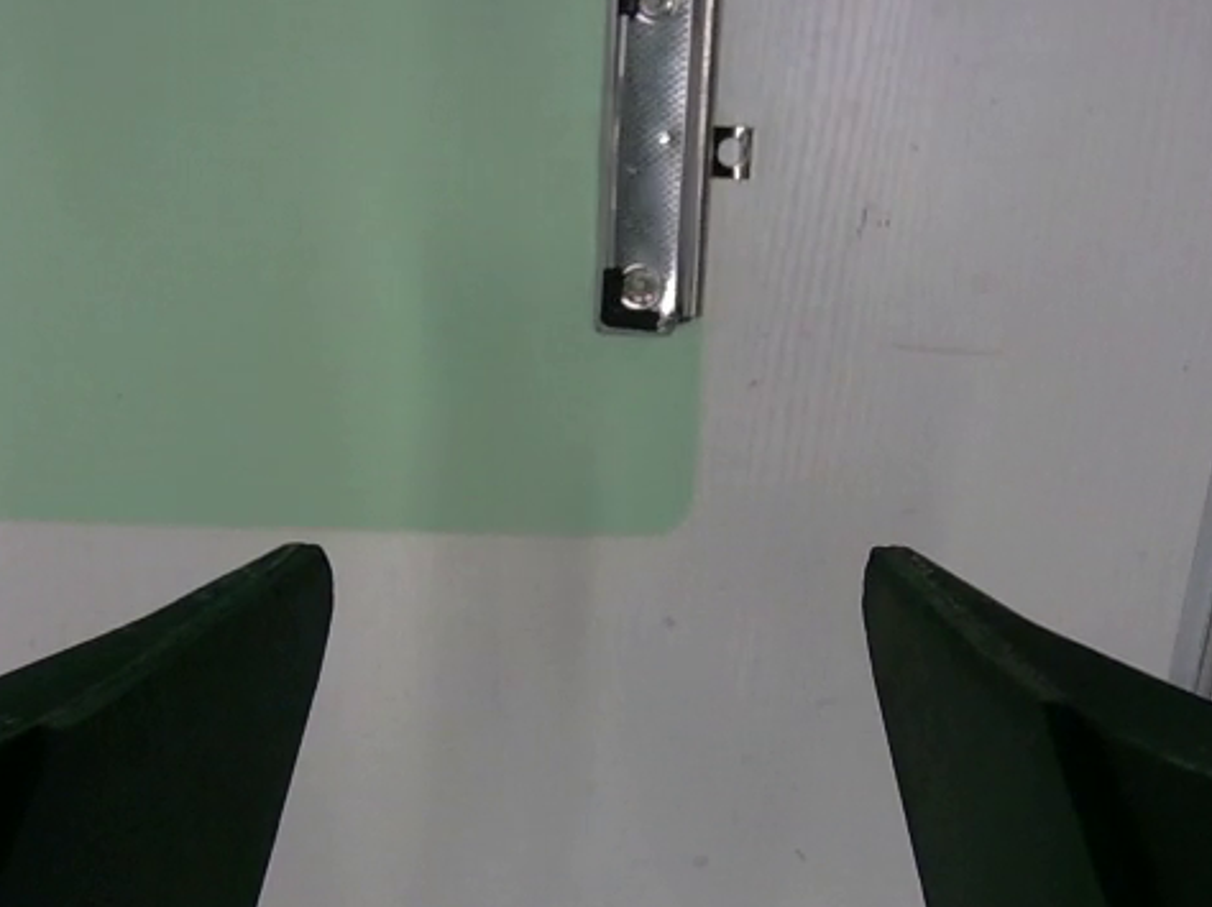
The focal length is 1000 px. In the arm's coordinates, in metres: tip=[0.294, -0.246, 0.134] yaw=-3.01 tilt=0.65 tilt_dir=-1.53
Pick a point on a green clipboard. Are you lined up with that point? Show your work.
Green clipboard: pixel (244, 167)
Going straight down, the gripper lands at: (584, 402)
Offset right in the image ≈ -0.085 m
Offset up in the image ≈ 0.064 m
Image right, in the arm's axes = (cos(yaw), sin(yaw)) = (cos(-3.01), sin(-3.01)) = (-0.991, -0.131)
Image up, in the arm's axes = (-sin(yaw), cos(yaw)) = (0.131, -0.991)
Move = offset right × image right + offset up × image up = -0.085 × (-0.991, -0.131) + 0.064 × (0.131, -0.991) = (0.093, -0.052) m
Goal = tip + move = (0.294, -0.246) + (0.093, -0.052) = (0.387, -0.298) m
Length of the move = √(0.093² + (-0.052)²) = 0.107 m
Lined up (within 0.02 m)? 0.107 ≥ 0.02, so no
